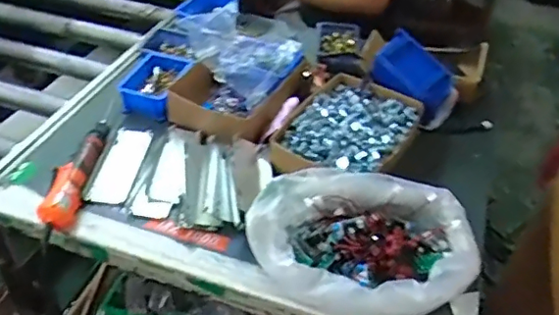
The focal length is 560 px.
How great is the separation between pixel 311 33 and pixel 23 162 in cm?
67.7

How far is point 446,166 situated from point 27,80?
1804 millimetres

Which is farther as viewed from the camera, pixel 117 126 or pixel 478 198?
pixel 478 198

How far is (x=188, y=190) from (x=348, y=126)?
0.974 ft

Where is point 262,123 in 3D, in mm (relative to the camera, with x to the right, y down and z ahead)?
(-32, -63, 1029)

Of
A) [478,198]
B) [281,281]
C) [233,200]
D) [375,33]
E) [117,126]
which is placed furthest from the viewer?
[375,33]

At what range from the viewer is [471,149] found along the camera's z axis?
103.5cm

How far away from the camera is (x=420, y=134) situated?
3.569 feet

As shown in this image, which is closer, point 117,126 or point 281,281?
point 281,281

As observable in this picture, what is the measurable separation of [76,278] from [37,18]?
75.8 cm

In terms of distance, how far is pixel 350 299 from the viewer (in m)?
0.74

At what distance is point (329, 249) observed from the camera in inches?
31.60

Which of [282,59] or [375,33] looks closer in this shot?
[282,59]

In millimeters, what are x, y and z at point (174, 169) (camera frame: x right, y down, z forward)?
(-174, 19, 920)

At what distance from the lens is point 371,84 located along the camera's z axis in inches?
43.76

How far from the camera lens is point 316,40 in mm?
1221

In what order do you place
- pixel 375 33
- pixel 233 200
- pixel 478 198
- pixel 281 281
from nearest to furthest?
1. pixel 281 281
2. pixel 233 200
3. pixel 478 198
4. pixel 375 33

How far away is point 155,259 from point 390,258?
0.34 metres

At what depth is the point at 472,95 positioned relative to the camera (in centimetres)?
115.6

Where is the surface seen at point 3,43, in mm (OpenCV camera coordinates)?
(-656, -270, 1323)

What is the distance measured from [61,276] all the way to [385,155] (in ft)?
2.26

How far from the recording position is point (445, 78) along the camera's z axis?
1026 millimetres

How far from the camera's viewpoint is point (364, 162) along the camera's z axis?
907 mm
